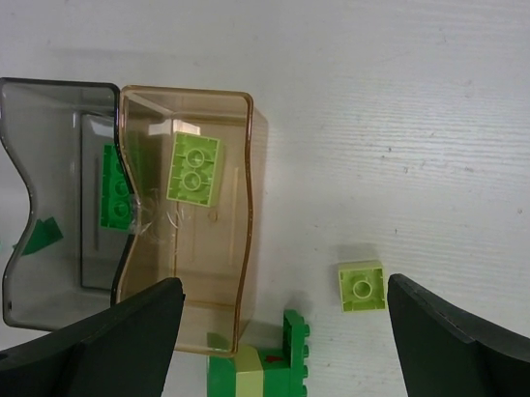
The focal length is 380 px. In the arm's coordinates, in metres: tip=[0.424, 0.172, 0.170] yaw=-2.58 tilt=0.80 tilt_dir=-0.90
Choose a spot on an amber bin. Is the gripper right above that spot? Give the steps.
Amber bin: at (202, 245)
Where the gripper would land: (311, 246)
Offset right in the image ≈ -0.084 m
Offset up in the image ≈ 0.000 m
Image right, in the arm's axes = (cos(yaw), sin(yaw)) = (cos(-2.58), sin(-2.58)) = (-0.846, -0.533)
Image up, in the arm's axes = (-sin(yaw), cos(yaw)) = (0.533, -0.846)
Move = offset right * image right + offset up * image up = -0.084 * (-0.846, -0.533) + 0.000 * (0.533, -0.846) = (0.071, 0.045) m
Target = tip + move = (0.424, 0.172) + (0.071, 0.045) = (0.495, 0.217) m
Distance to move = sqrt(0.071^2 + 0.045^2) = 0.084 m
Lined up (within 0.02 m)? 0.084 >= 0.02, so no
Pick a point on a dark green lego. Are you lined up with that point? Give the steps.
Dark green lego: at (116, 212)
Where the gripper would land: (311, 246)
Offset right in the image ≈ -0.145 m
Offset up in the image ≈ 0.027 m
Image right, in the arm's axes = (cos(yaw), sin(yaw)) = (cos(-2.58), sin(-2.58)) = (-0.846, -0.533)
Image up, in the arm's axes = (-sin(yaw), cos(yaw)) = (0.533, -0.846)
Move = offset right * image right + offset up * image up = -0.145 * (-0.846, -0.533) + 0.027 * (0.533, -0.846) = (0.137, 0.054) m
Target = tip + move = (0.424, 0.172) + (0.137, 0.054) = (0.561, 0.226) m
Distance to move = sqrt(0.137^2 + 0.054^2) = 0.147 m
Lined up (within 0.02 m)? 0.147 >= 0.02, so no
